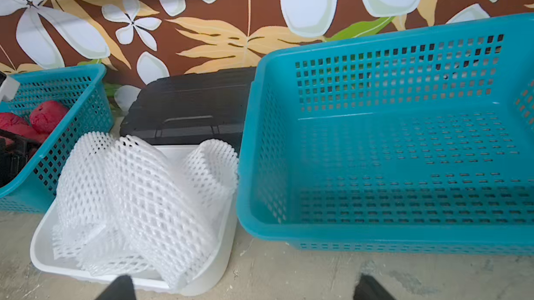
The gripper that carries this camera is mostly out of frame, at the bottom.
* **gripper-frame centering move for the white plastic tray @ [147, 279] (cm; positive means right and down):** [-9.4, 16.2]
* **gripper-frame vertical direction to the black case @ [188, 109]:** down
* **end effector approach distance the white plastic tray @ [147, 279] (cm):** 12.8
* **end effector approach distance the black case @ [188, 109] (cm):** 34.0
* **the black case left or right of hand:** left
